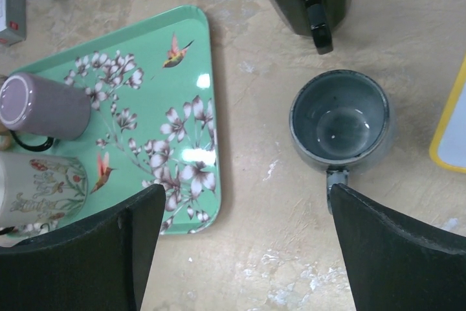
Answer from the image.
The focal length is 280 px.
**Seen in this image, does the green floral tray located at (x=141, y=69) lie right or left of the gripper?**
left

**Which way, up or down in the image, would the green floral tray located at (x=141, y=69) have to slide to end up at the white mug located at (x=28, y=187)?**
down

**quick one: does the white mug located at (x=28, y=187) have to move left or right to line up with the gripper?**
right

